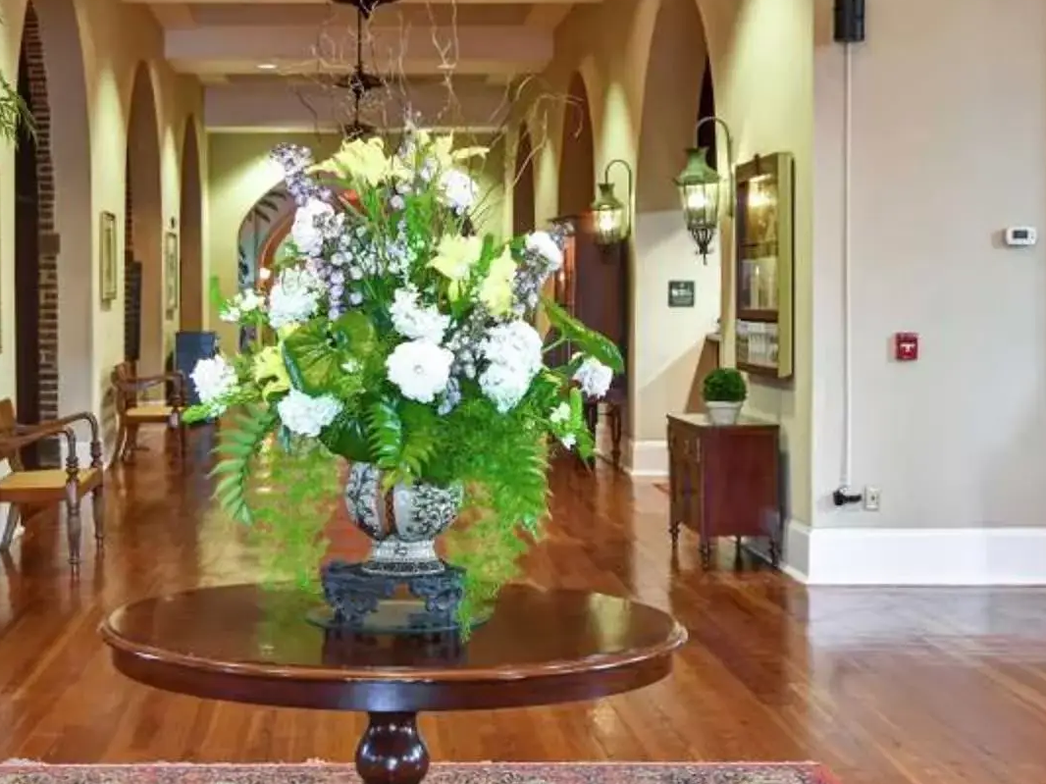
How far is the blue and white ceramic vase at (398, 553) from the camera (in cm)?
329.7
